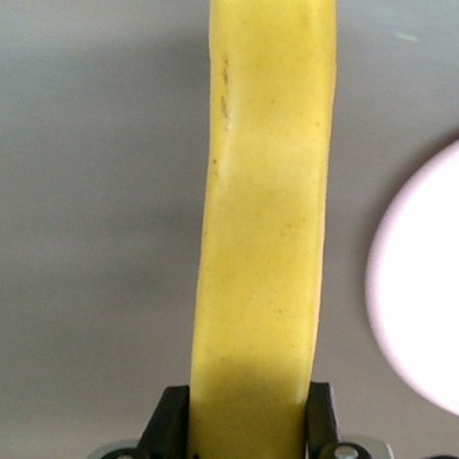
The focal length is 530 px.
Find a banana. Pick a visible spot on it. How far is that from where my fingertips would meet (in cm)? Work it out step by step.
Where the fingertips would meet: at (247, 413), depth ≈ 16.4 cm
Banana: at (271, 18), depth ≈ 13.2 cm
Ahead = object depth - fingertip depth = 13.2 - 16.4 = -3.2 cm
Right of the fingertips ≈ 0.8 cm
Down from the fingertips ≈ -11.0 cm
Total distance = √(ahead² + right² + down²) = √((-3.2)² + 0.8² + (-11.0)²) = 11.5 cm
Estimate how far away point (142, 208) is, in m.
0.335
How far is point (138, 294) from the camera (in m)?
0.355
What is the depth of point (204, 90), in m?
0.308
